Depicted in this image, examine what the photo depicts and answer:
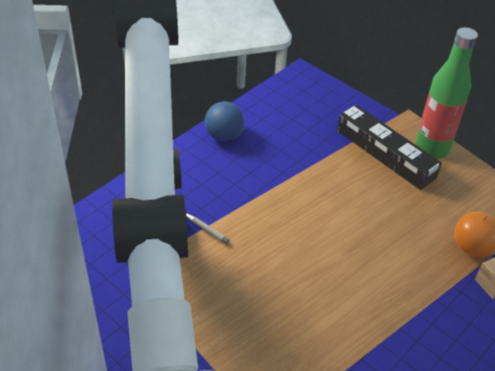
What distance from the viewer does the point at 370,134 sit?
3.917 ft

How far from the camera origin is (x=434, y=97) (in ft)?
3.74

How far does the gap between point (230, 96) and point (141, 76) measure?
1.81 m

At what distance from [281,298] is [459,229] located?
28.2 cm

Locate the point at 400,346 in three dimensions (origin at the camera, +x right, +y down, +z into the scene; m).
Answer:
(0.204, 0.215, 0.962)

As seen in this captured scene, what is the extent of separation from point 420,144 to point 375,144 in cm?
8.2

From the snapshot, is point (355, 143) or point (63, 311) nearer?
point (63, 311)

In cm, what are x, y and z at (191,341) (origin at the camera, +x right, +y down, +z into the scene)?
(-4.5, 12.6, 58.3)

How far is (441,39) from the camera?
9.067 feet

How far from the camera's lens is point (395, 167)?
1181mm

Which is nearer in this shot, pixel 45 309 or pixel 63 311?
pixel 45 309

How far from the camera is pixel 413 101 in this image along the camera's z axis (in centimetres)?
249.8

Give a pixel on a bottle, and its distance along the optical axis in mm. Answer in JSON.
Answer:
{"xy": [447, 98], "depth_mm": 1124}

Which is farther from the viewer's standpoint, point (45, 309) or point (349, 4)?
point (349, 4)

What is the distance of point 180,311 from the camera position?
585 millimetres

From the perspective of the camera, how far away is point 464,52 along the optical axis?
107.6cm

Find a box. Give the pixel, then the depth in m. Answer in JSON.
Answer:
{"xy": [389, 147], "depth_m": 1.175}

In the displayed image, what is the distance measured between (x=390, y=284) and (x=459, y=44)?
14.57 inches

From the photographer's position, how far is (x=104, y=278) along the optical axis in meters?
1.02
